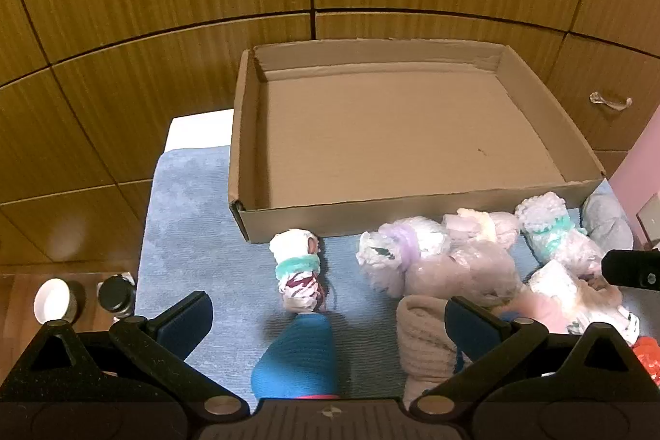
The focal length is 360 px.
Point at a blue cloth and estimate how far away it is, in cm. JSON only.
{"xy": [298, 366], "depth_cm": 18.7}
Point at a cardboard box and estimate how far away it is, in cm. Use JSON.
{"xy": [352, 135], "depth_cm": 33.7}
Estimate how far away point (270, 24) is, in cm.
33.7
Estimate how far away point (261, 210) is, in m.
0.24
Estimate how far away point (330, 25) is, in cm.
34.1
